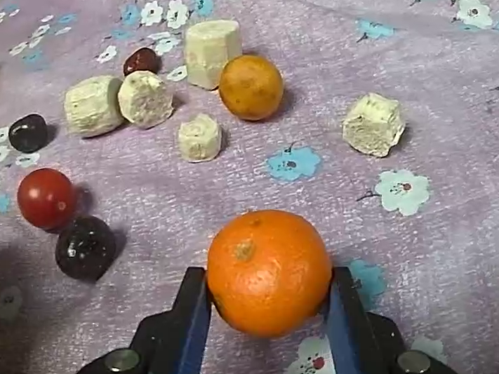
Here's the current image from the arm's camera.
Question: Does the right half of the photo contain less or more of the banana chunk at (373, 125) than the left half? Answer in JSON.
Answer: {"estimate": "more"}

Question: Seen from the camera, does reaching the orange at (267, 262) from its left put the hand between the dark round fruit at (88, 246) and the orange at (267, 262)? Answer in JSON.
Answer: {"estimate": "yes"}

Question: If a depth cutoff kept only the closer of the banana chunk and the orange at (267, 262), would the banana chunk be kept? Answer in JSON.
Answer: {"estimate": "no"}

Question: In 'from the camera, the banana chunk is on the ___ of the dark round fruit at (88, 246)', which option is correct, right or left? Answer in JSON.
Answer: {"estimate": "right"}

